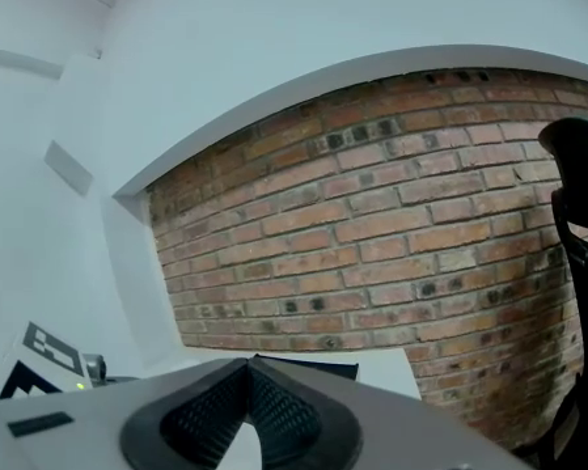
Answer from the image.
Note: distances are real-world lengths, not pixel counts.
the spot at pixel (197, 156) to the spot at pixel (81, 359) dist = 26.1 inches
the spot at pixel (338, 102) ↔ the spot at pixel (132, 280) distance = 34.0 inches
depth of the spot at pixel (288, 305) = 21.3 inches
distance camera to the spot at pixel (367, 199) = 19.5 inches
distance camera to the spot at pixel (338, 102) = 19.7 inches
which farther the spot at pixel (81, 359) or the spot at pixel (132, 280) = the spot at pixel (132, 280)
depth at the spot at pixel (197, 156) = 24.0 inches
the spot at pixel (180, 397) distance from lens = 2.0 inches
